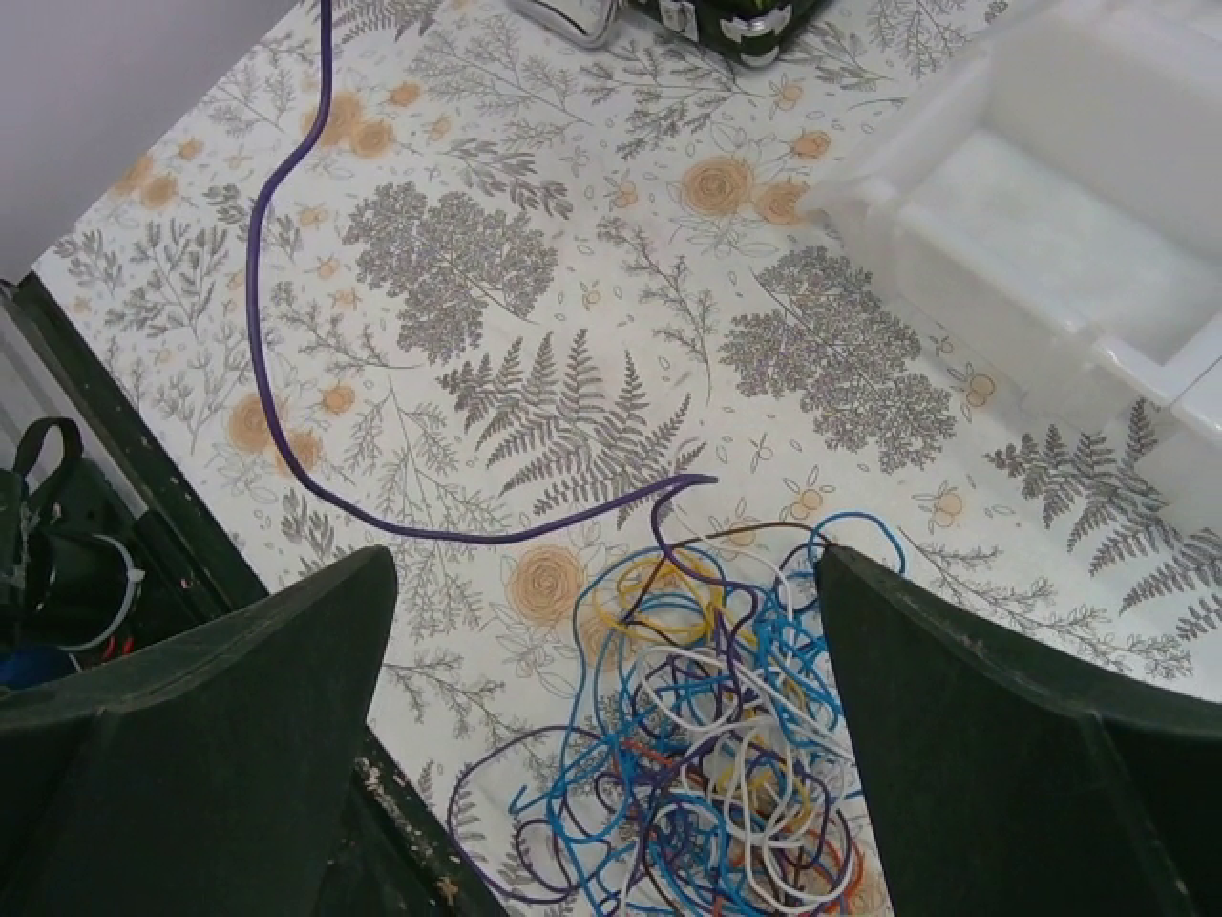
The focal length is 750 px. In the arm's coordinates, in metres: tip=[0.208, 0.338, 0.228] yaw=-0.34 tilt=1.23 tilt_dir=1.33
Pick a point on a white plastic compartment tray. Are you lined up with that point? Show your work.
White plastic compartment tray: at (1037, 199)
Where the gripper would land if it went straight down: (724, 659)
Gap right in the picture ≈ 0.163 m
Gap up in the picture ≈ 0.217 m
Picture right, in the arm's axes = (cos(yaw), sin(yaw)) = (cos(-0.34), sin(-0.34)) = (0.943, -0.333)
Picture up, in the arm's axes = (-sin(yaw), cos(yaw)) = (0.333, 0.943)
Move = gap right × picture right + gap up × picture up = 0.163 × (0.943, -0.333) + 0.217 × (0.333, 0.943) = (0.226, 0.150) m
New position = tip + move = (0.208, 0.338) + (0.226, 0.150) = (0.434, 0.488) m
Length of the move = √(0.226² + 0.150²) = 0.271 m
Lined up (within 0.02 m)? 0.271 ≥ 0.02, so no
